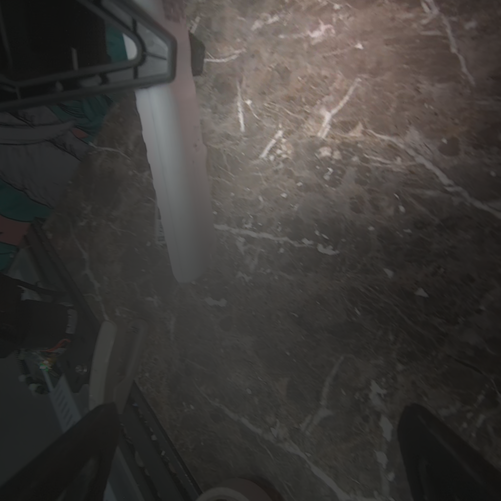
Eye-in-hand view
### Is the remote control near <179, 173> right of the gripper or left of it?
left

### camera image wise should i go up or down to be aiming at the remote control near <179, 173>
up

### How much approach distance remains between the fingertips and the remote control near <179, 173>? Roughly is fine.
9 centimetres

